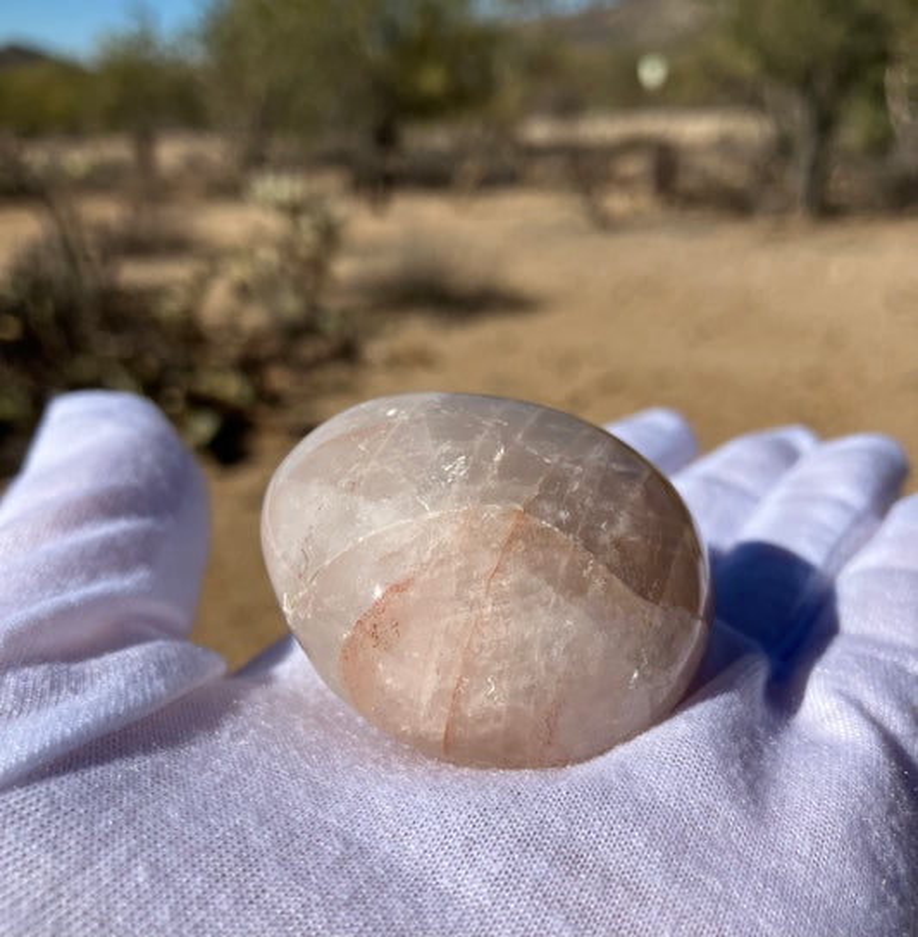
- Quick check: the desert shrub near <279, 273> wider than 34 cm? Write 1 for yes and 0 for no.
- 1
